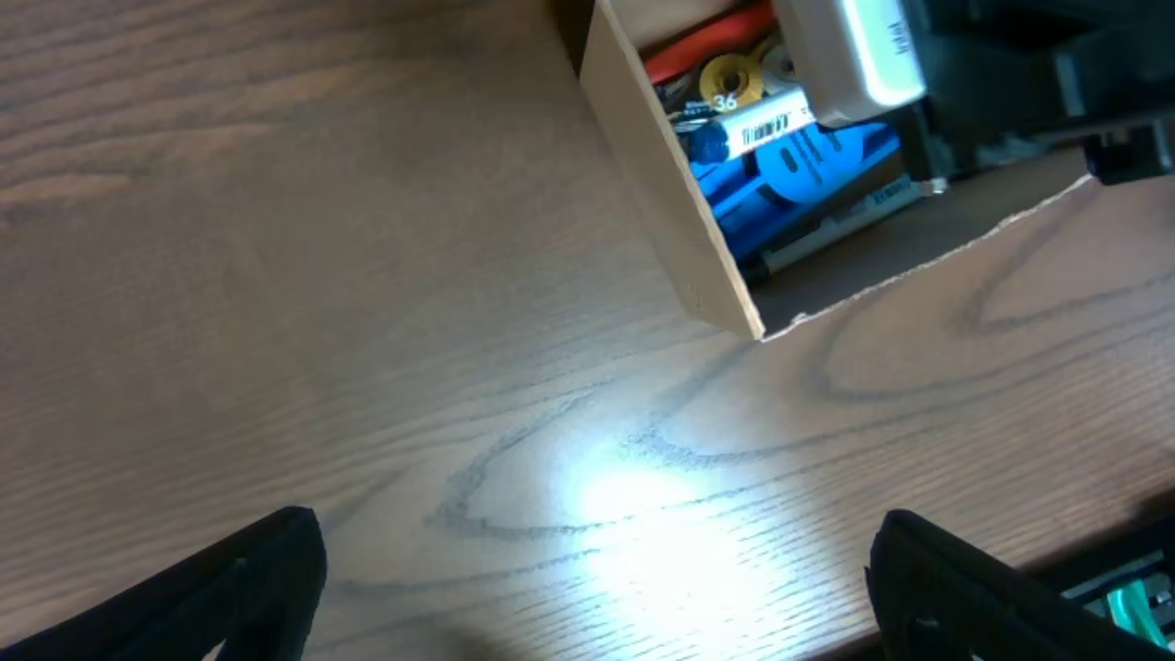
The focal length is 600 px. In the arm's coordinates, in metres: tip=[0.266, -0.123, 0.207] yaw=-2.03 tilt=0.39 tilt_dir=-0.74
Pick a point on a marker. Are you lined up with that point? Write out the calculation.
Marker: at (760, 122)
Spot straight below the gripper: (543, 360)
Error right in the image ≈ 0.095 m
Error up in the image ≈ 0.114 m
Image right, in the arm's axes = (cos(yaw), sin(yaw)) = (cos(-2.03), sin(-2.03)) = (-0.443, -0.896)
Image up, in the arm's axes = (-sin(yaw), cos(yaw)) = (0.896, -0.443)
Move = error right × image right + error up × image up = 0.095 × (-0.443, -0.896) + 0.114 × (0.896, -0.443) = (0.060, -0.136) m
Goal = tip + move = (0.266, -0.123) + (0.060, -0.136) = (0.326, -0.259) m
Distance to move = √(0.060² + (-0.136)²) = 0.149 m
Lined up (within 0.02 m)? 0.149 ≥ 0.02, so no
